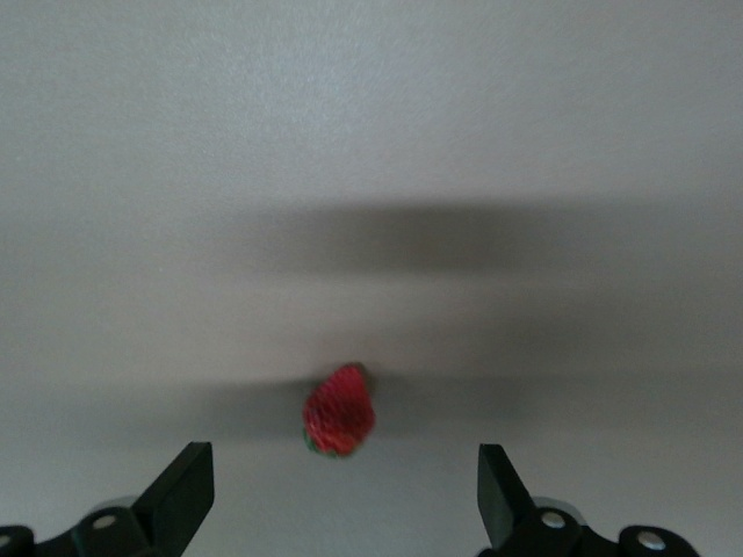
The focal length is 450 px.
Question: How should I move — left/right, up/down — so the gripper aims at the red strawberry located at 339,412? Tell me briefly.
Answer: The offset is 0.5 cm left and 0.6 cm up.

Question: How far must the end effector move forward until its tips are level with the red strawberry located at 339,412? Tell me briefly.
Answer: Around 2.6 cm forward.

